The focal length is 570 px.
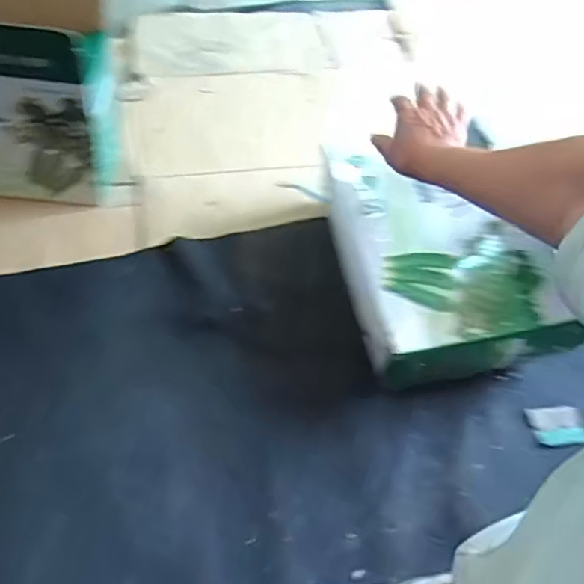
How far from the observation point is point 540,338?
0.777m

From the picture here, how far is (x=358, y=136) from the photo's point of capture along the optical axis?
1.299 m

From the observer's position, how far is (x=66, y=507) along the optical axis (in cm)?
69.9

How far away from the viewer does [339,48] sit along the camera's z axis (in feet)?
4.020

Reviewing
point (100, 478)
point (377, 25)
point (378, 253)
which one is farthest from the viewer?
point (377, 25)

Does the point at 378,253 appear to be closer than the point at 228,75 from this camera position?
Yes

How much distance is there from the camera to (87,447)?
2.415ft

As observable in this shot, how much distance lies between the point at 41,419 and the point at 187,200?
1.404 feet

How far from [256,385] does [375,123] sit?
0.743 m

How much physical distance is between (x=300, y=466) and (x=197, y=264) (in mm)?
329

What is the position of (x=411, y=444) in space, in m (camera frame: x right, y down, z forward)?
(0.150, 0.194, 0.809)

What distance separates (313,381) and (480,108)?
3.655 feet

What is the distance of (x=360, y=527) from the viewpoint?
74.8 cm

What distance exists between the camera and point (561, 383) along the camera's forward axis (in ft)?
2.861

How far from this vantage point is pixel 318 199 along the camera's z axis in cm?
100.0

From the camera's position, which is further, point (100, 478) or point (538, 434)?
point (538, 434)

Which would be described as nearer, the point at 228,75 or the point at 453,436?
the point at 453,436

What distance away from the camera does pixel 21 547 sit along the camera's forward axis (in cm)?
66.7

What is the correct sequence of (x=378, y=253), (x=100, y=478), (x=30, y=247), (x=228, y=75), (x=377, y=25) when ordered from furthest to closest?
1. (x=377, y=25)
2. (x=228, y=75)
3. (x=30, y=247)
4. (x=378, y=253)
5. (x=100, y=478)

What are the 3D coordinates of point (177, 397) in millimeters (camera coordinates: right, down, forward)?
(-158, 141, 790)

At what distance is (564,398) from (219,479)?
0.486 metres

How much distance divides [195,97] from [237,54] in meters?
0.180

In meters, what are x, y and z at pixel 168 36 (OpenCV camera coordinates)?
(-0.263, -0.548, 1.155)
